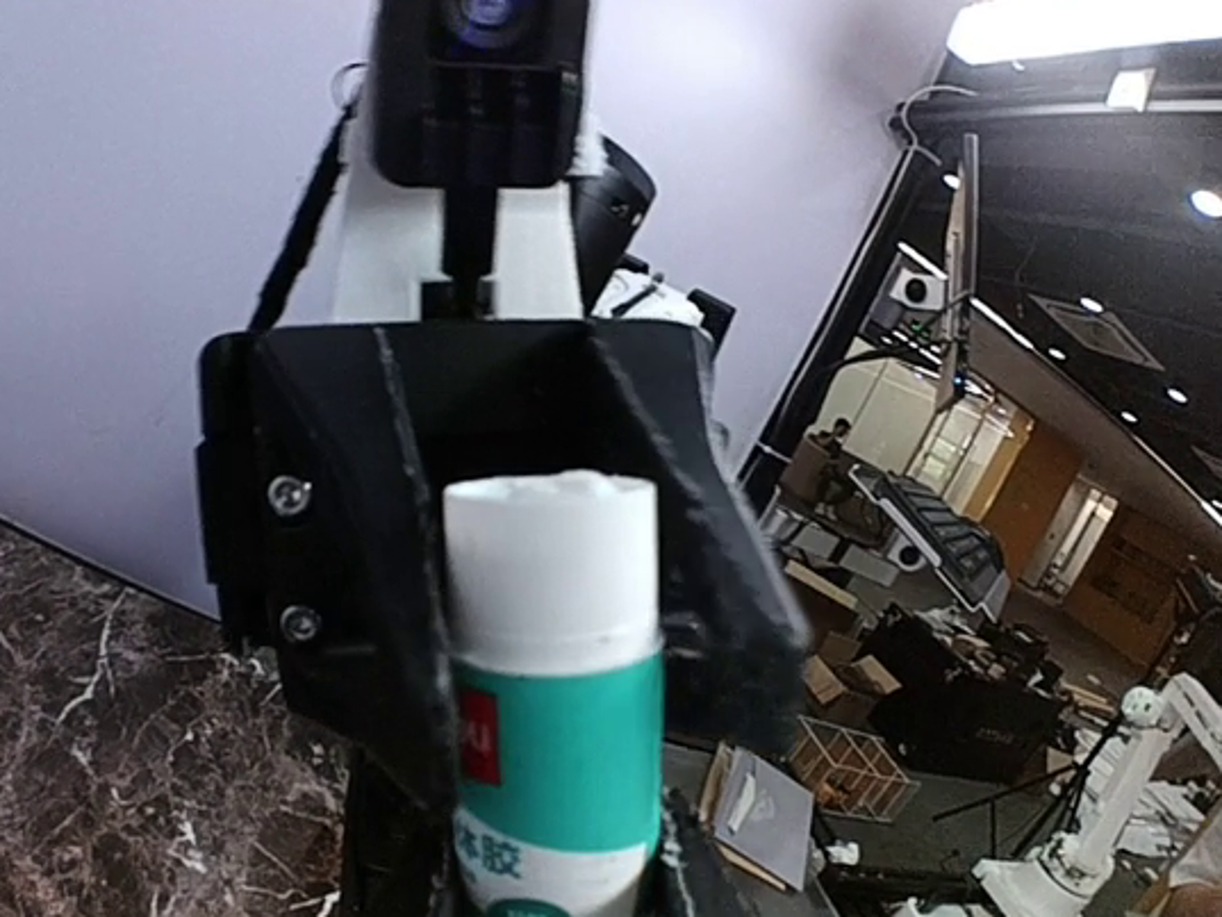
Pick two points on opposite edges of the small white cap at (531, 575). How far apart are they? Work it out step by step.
True span ≈ 1.9 cm
Edge pixels: (451, 580), (655, 568)
Span in pixels = sqrt((655 - 451)^2 + (580 - 568)^2) = 204 px
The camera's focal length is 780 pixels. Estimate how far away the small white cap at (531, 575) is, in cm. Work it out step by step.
Distance from the camera = focal length * true span / span in pixels = 780 * 1.9 / 204 = 7.3 cm
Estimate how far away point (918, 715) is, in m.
2.995
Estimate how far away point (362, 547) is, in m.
0.083
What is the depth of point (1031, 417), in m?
4.876
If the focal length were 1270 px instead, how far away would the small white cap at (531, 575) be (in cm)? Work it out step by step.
Distance from the camera = focal length * true span / span in pixels = 1270 * 1.9 / 204 = 11.8 cm
